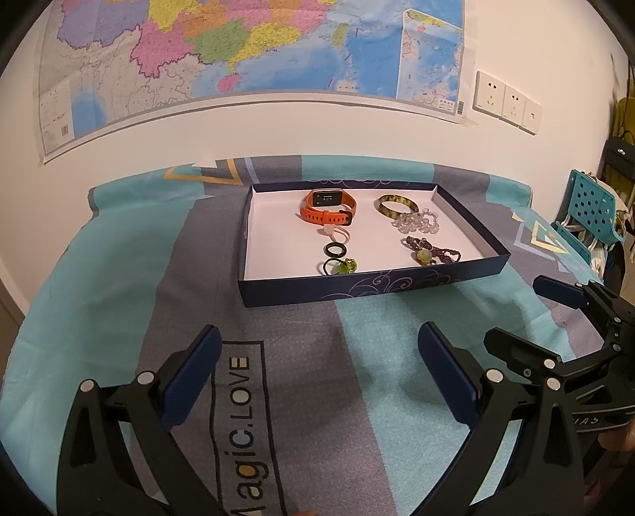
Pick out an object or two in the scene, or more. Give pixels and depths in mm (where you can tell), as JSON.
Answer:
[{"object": "map", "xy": [258, 52], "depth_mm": 266}, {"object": "mottled yellow-brown bangle", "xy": [397, 206]}, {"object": "green stone", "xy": [426, 255], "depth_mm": 249}, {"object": "shallow dark blue box", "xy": [357, 286], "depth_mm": 202}, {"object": "orange smartwatch", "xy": [328, 208]}, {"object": "teal chair", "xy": [591, 214]}]

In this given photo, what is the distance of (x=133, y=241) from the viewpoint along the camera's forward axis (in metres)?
0.254

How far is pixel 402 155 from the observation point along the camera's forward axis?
411 millimetres

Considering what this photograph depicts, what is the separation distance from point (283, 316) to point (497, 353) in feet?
0.526

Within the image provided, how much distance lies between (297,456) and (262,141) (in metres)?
0.409

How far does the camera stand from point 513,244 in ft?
0.965

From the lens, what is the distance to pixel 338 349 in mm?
174

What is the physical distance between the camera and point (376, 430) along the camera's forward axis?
0.124 meters

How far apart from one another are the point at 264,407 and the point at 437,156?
493mm

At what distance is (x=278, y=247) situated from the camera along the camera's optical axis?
25.9cm

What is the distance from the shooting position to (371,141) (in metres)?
0.389

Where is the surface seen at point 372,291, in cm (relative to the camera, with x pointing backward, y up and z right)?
(-21.2, -3.2, 4.7)

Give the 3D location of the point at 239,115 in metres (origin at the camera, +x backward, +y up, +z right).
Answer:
(-0.330, 0.226, -0.127)

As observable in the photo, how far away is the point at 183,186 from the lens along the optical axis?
361 mm

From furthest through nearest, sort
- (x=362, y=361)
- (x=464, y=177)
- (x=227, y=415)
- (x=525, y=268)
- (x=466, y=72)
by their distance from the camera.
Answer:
1. (x=464, y=177)
2. (x=466, y=72)
3. (x=525, y=268)
4. (x=362, y=361)
5. (x=227, y=415)

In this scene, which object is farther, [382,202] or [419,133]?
[419,133]

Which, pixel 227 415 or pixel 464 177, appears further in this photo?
pixel 464 177

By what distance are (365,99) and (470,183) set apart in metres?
0.290
